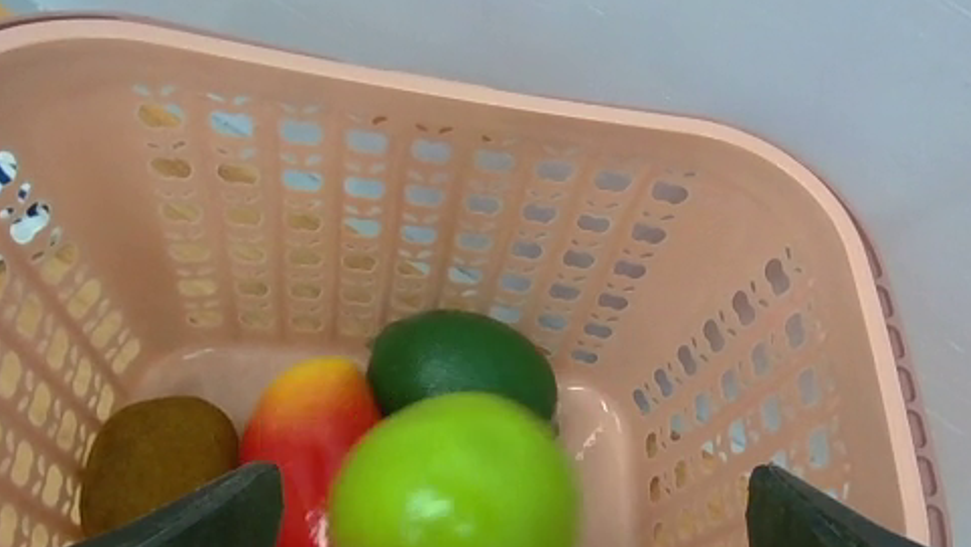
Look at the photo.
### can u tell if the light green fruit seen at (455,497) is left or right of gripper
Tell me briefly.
Going by the photo, left.

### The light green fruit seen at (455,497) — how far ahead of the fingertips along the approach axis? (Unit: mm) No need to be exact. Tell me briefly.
Approximately 56 millimetres.

